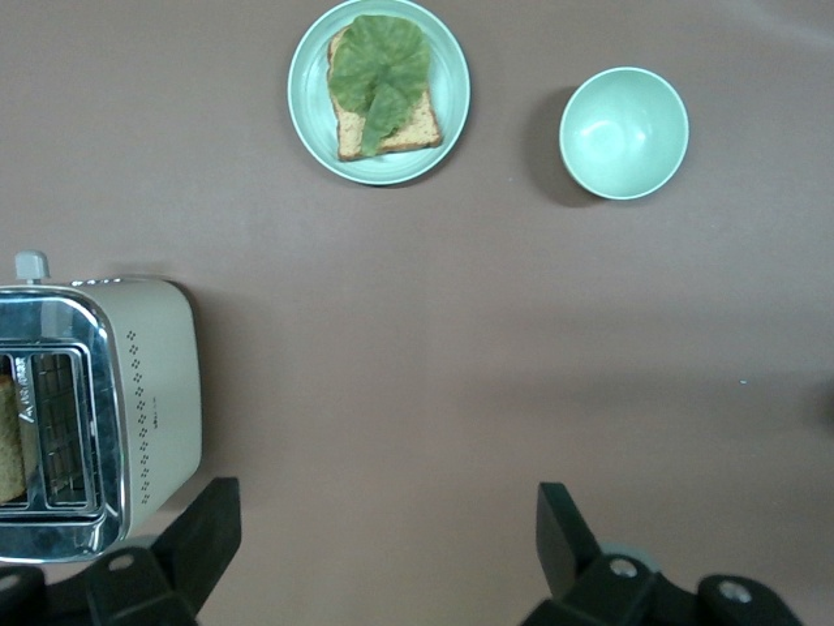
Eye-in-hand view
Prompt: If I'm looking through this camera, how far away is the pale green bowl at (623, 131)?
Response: Roughly 56.8 centimeters.

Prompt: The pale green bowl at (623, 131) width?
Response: Roughly 13.4 centimeters.

